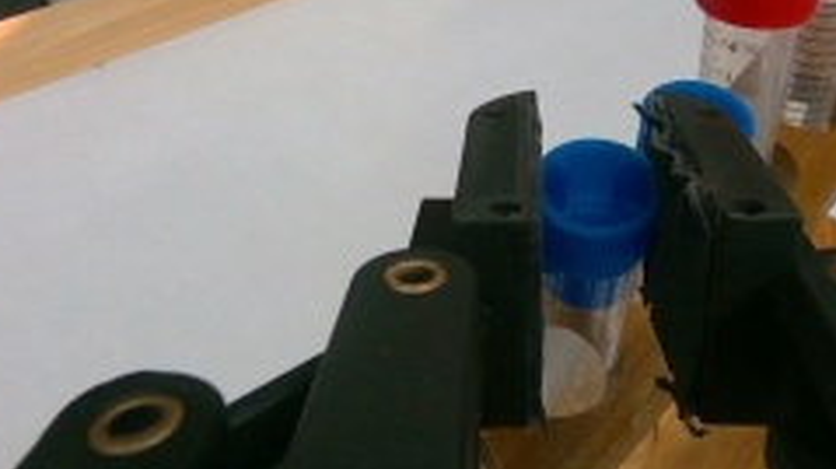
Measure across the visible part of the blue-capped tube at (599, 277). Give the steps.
Physical span ≈ 3.6 cm
Edges: (599, 141), (599, 404)
Span in pixels = 404 − 141 = 263 px
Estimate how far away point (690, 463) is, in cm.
18.0
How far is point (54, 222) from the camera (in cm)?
24.8
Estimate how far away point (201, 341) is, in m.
0.218
